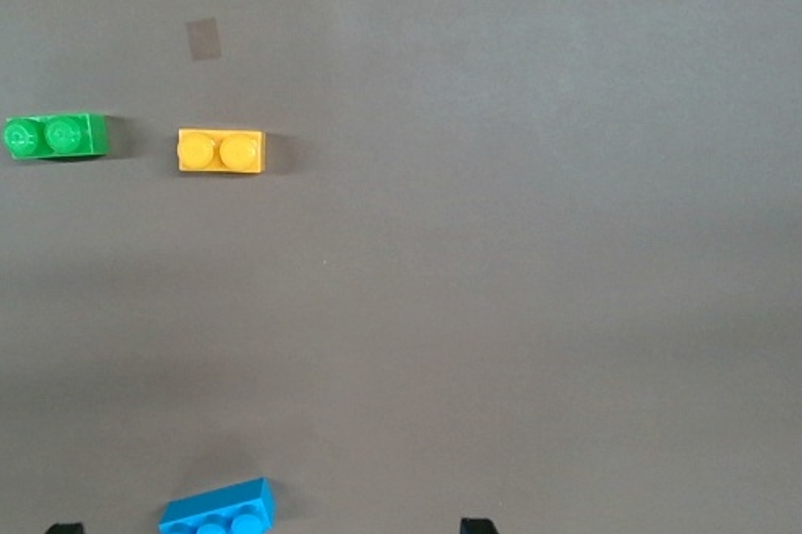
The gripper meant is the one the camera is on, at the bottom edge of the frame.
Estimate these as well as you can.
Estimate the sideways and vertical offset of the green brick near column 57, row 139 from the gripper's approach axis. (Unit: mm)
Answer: left: 178, up: 148
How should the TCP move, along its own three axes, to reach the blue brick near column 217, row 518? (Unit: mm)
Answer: left: 76, down: 167, forward: 370
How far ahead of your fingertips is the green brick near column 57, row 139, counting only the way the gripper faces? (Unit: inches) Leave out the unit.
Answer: 12.0
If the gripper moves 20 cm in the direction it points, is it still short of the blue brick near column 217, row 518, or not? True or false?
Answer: True
